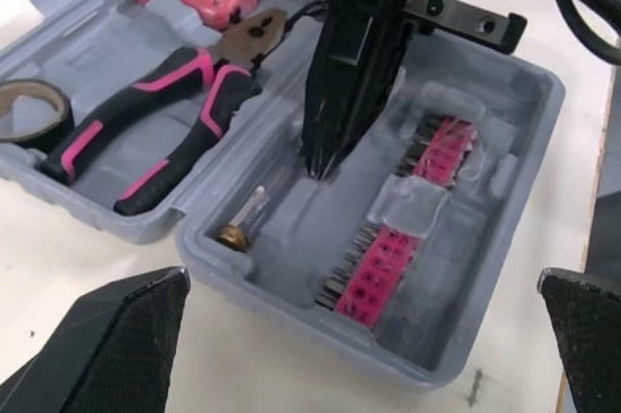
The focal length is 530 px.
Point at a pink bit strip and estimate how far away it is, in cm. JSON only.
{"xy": [374, 282], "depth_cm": 20.4}
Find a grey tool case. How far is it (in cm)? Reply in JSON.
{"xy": [97, 41], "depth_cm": 27.2}
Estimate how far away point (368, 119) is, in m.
0.229
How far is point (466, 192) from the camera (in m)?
0.241
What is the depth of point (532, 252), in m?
0.242
